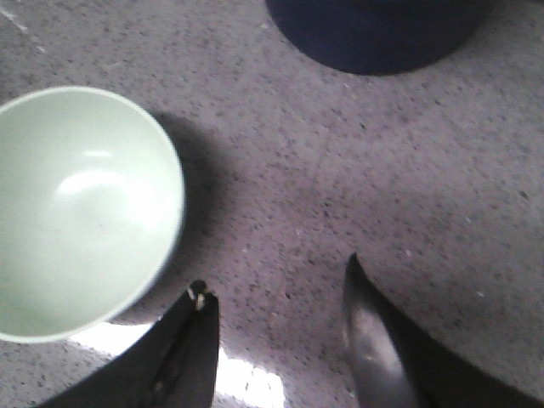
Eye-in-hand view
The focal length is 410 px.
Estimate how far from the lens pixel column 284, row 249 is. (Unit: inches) It's 9.8 in away.
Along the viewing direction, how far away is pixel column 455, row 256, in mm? I'd say 239 mm.
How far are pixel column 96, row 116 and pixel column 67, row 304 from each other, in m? Best guess: 0.106 m.
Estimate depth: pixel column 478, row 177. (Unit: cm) The depth is 24.9 cm.
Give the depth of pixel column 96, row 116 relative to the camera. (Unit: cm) 24.0 cm.
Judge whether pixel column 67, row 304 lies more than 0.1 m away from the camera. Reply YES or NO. YES
